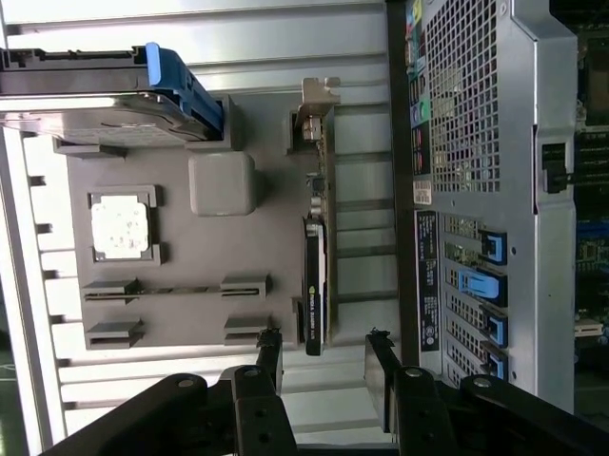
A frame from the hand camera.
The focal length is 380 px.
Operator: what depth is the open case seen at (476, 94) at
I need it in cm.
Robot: Its depth is about 19 centimetres.
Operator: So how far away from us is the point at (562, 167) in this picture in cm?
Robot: The point at (562, 167) sits about 15 centimetres away.
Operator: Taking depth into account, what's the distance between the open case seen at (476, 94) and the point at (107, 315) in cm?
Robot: Around 32 centimetres, point to point.
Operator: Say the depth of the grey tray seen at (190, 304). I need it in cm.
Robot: Somewhere near 32 centimetres.
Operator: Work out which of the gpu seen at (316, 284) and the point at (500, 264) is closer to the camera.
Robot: The closer one is the point at (500, 264).
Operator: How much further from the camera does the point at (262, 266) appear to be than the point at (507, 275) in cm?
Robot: About 14 centimetres.
